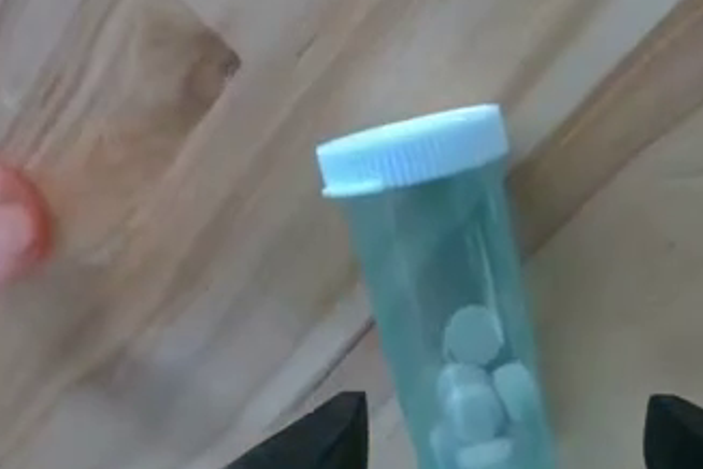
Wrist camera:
how far left-right is the green medicine bottle relative to the hand
I need it in cm.
Answer: Left by 1.0 cm.
Gripper-frame vertical error to the green medicine bottle (cm)?
Answer: Up by 1.5 cm.
How far ahead of the fingertips is the green medicine bottle, measured along the gripper's pointing direction (cm)?
Answer: 0.7 cm.
